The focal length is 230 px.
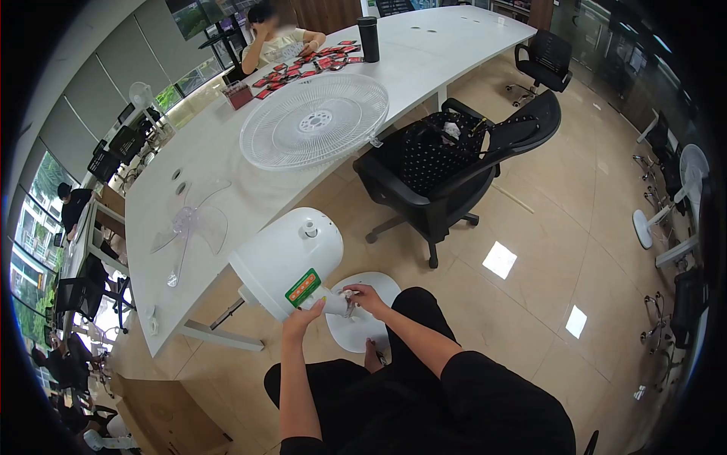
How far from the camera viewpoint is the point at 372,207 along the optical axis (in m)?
1.446

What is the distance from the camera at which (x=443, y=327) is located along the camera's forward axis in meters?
0.609

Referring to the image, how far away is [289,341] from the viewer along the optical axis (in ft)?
1.274

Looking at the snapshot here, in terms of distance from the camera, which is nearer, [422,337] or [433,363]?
[433,363]

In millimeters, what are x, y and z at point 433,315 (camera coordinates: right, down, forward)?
(215, 256, 660)

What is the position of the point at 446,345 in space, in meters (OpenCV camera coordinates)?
(0.166, 0.225, 0.401)

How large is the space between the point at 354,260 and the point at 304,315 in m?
0.856

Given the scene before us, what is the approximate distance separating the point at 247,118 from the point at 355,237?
867mm

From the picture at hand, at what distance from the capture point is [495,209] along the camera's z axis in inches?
49.95

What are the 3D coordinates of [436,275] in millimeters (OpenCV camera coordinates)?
(384, 225, 1161)

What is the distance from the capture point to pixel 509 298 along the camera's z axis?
42.23 inches

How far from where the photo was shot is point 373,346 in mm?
998

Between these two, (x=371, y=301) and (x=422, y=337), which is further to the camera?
(x=371, y=301)

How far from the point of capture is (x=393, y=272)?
1202 mm

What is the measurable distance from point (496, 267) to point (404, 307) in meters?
0.767

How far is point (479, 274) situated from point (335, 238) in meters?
1.101

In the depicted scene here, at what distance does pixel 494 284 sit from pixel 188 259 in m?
1.375

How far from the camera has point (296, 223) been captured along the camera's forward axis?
28.5cm

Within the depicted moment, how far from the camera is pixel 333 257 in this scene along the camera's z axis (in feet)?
1.019

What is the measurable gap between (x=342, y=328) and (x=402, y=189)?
735 millimetres

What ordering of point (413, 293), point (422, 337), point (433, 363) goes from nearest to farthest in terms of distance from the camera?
point (433, 363) < point (422, 337) < point (413, 293)

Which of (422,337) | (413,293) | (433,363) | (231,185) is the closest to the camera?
(433,363)
